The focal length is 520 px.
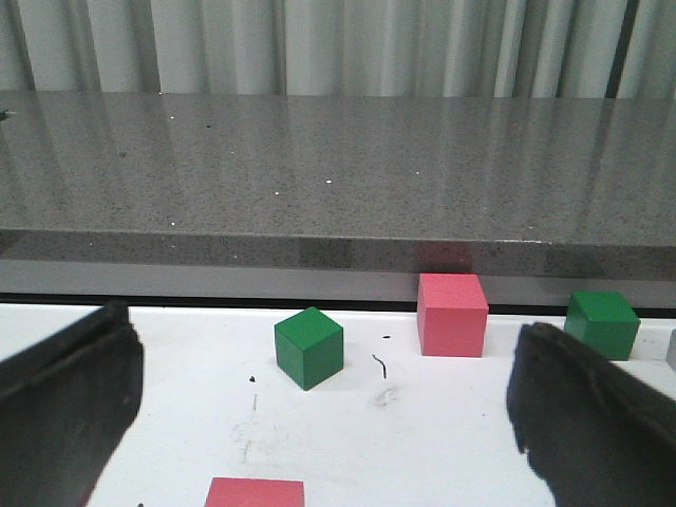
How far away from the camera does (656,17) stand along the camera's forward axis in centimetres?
100.2

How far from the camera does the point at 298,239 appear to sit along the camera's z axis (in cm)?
54.9

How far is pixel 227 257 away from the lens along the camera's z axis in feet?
1.856

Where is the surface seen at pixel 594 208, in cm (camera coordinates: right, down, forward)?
(29.4, -2.5, 60.1)

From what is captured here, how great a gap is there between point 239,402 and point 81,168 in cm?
44.2

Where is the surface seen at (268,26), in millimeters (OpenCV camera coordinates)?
(-143, -416, 1065)

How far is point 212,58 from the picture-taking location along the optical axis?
1.107m

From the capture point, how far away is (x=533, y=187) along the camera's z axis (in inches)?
25.88

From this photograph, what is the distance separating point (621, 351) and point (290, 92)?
2.719 ft

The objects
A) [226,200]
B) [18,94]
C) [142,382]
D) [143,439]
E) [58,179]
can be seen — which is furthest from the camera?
[18,94]

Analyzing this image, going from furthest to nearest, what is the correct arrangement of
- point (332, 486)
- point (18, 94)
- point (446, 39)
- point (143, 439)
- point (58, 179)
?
point (18, 94)
point (446, 39)
point (58, 179)
point (143, 439)
point (332, 486)

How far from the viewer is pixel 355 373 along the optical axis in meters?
0.499

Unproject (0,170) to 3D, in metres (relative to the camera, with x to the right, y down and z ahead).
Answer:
(-0.465, -0.082, 0.718)

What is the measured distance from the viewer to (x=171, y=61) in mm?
1095

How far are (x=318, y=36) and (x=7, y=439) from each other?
1.076m

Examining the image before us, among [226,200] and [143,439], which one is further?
[226,200]

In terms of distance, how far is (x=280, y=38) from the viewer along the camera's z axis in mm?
1092

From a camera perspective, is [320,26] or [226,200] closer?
[226,200]

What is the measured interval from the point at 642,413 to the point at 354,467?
37.7 centimetres

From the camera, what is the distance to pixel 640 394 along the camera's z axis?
0.237 feet

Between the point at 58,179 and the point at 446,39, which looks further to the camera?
the point at 446,39

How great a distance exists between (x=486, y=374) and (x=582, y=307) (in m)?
0.116

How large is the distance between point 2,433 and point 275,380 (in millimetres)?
443
